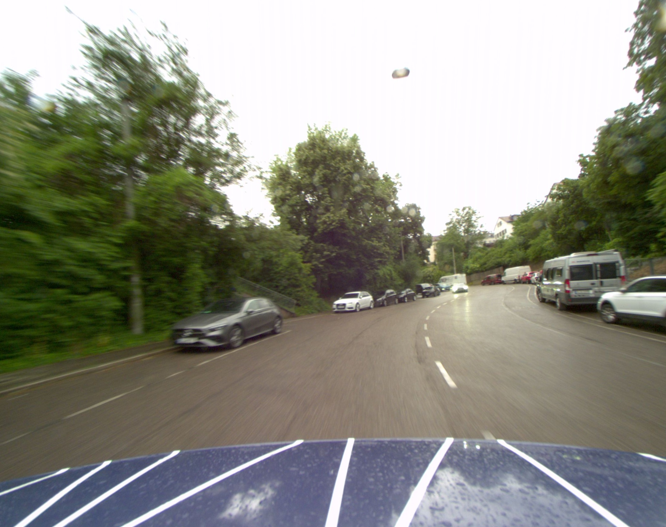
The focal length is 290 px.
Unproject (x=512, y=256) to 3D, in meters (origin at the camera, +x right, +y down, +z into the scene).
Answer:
(34.55, -1.21, 53.68)

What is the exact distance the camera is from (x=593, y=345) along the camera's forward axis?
270 inches

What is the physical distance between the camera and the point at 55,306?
904cm

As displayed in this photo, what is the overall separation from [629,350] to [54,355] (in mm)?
14086

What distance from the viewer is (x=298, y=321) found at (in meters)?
16.4

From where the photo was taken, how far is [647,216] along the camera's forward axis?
12.0m

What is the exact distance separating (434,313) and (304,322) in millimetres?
7028

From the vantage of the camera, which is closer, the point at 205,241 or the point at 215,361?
the point at 215,361

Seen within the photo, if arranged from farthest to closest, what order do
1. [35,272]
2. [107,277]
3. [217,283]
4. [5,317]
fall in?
[217,283] → [107,277] → [35,272] → [5,317]

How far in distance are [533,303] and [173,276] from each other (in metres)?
19.4

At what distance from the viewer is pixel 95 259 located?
8950 mm

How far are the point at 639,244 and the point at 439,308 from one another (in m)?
9.86

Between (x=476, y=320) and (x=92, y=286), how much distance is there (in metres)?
13.7

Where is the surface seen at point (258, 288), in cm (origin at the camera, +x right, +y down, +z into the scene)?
(-570, 206, 2328)

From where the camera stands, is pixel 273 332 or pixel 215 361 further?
pixel 273 332

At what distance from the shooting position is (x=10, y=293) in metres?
7.12

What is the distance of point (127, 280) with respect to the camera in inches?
459

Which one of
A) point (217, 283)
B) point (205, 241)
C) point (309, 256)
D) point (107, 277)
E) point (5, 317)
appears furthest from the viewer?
point (309, 256)

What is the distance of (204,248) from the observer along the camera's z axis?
11677mm

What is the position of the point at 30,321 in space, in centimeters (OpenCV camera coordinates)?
(-696, 138, 718)

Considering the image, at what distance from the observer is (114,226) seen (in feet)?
35.2

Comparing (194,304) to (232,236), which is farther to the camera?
(232,236)

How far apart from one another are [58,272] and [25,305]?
1.00 m
